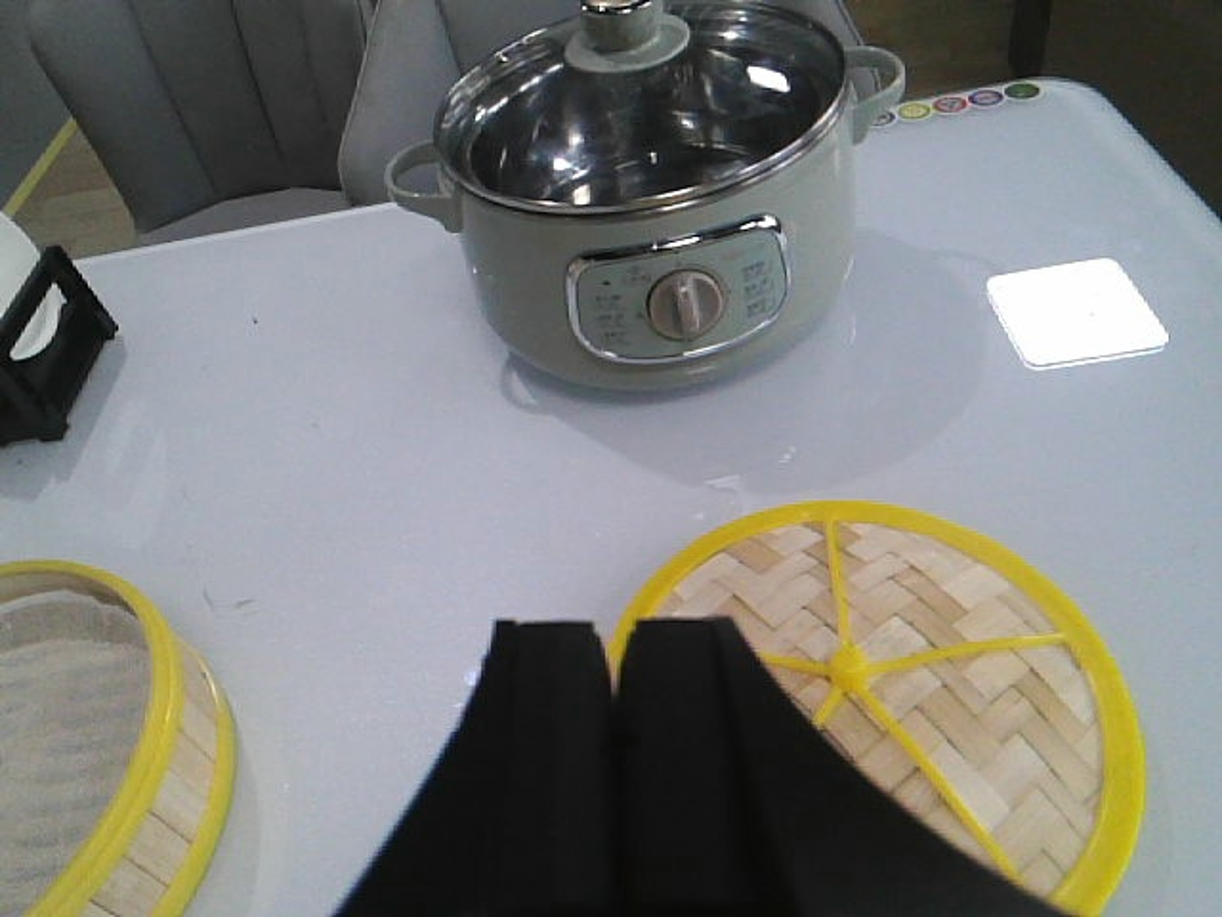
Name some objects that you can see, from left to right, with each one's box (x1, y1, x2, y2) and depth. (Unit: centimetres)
1. round woven bamboo tray: [0, 562, 235, 917]; 43.5 cm
2. black plastic stand: [0, 246, 118, 445]; 62.7 cm
3. gray chair: [29, 0, 374, 243]; 140.3 cm
4. gray chair: [340, 0, 861, 204]; 84.4 cm
5. gray electric cooking pot: [386, 0, 903, 390]; 56.9 cm
6. round woven bamboo tray: [609, 502, 1144, 915]; 38.2 cm
7. white square paper: [987, 258, 1169, 369]; 56.7 cm

